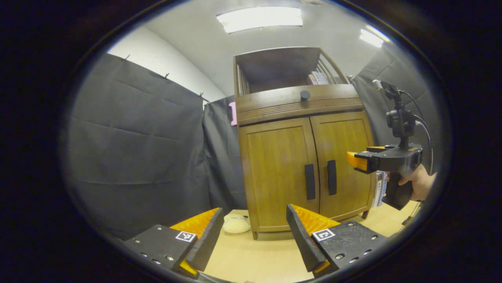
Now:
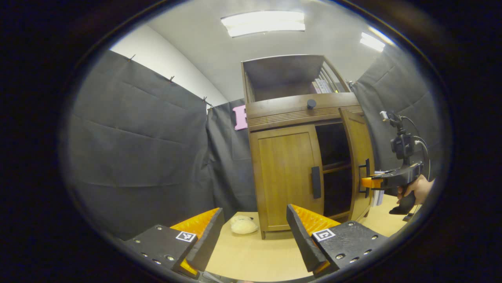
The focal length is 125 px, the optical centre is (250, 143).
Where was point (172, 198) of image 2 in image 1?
[167, 196]
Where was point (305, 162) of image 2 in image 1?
[298, 158]
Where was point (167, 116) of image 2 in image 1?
[162, 112]
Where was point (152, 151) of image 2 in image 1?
[147, 149]
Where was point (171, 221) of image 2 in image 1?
[167, 219]
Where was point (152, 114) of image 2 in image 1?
[146, 112]
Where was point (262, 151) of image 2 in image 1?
[252, 146]
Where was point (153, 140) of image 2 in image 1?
[147, 137]
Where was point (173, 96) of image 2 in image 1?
[169, 93]
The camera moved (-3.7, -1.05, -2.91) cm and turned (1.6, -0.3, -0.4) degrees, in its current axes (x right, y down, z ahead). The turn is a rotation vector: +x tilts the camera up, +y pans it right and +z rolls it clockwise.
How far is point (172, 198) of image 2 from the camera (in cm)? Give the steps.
Match in image 1: (167, 196)
Lens distortion: too large to triangulate
Estimated depth: about 83.5 cm
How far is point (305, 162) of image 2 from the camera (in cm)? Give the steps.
Match in image 1: (298, 158)
Lens distortion: small
Corrected for the turn = (298, 158) rotated by (-1.6, 0.3, 0.4) degrees = (299, 162)
Disparity in x = 299 - 305 = -6 px, too small to triangulate
Estimated depth: about 44.1 cm
